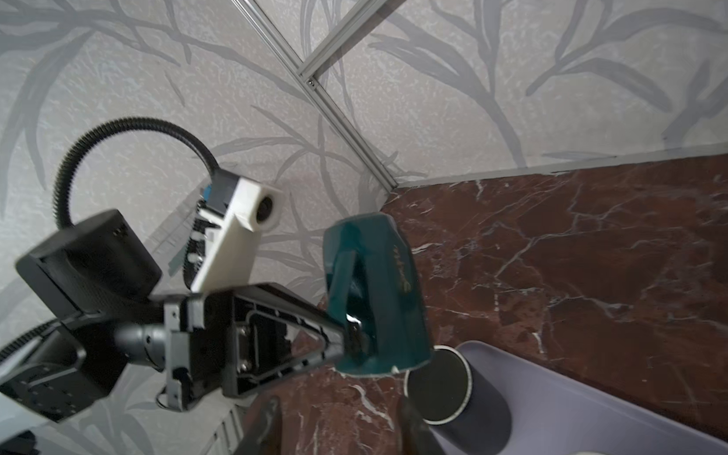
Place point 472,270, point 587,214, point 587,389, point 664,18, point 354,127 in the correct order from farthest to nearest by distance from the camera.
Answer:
point 354,127 → point 472,270 → point 587,214 → point 664,18 → point 587,389

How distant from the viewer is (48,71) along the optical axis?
511 mm

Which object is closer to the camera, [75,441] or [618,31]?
[618,31]

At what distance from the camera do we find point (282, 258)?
78.3 cm

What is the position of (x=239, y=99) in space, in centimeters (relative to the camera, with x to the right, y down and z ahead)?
(-30.7, -29.1, 70.4)

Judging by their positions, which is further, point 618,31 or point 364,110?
point 364,110

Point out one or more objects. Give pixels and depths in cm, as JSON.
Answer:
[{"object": "teal mug", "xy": [372, 291], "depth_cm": 18.6}]

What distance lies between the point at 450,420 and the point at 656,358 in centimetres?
21.0

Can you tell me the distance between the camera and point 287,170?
0.781 meters

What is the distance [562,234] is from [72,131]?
887 millimetres

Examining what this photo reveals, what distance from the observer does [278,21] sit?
2.287 ft

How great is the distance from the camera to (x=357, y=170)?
89.8 centimetres

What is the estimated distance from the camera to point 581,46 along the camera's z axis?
0.438m

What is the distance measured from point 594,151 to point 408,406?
23.48 inches

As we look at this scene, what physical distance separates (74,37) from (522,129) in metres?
0.868

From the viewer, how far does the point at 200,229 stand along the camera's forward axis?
0.699 ft

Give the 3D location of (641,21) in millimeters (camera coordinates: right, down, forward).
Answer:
(322, -224, 390)

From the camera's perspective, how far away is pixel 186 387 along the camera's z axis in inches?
6.45
